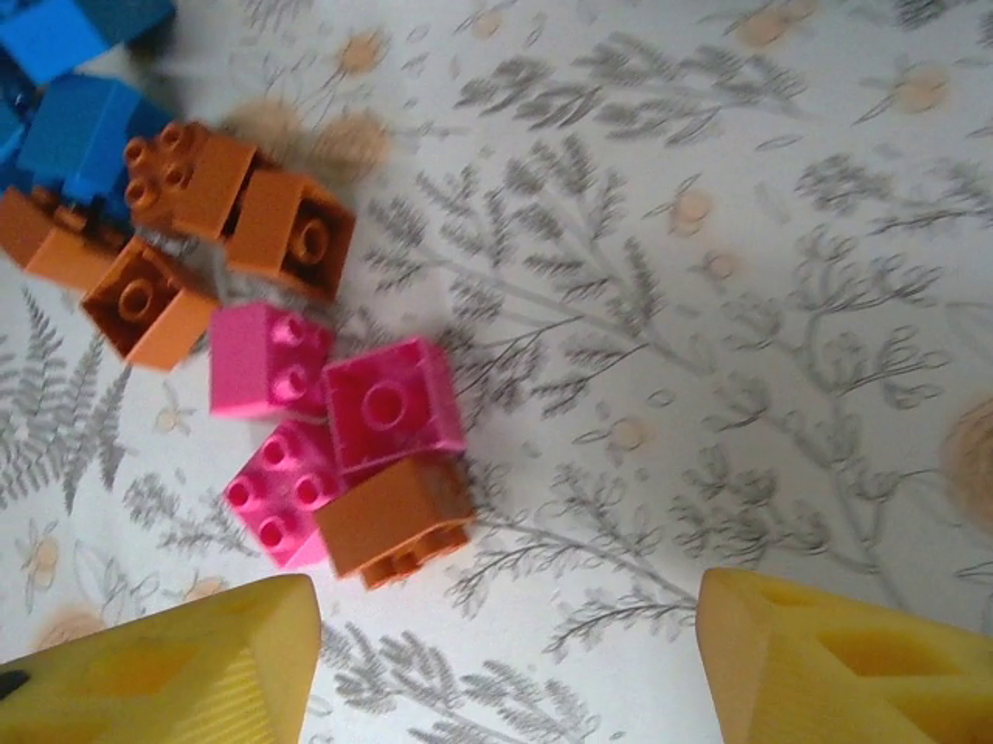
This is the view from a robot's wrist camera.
camera depth of the pink lego near (x=267, y=349)	172 mm
the pink lego near (x=267, y=349) left/right of gripper	left
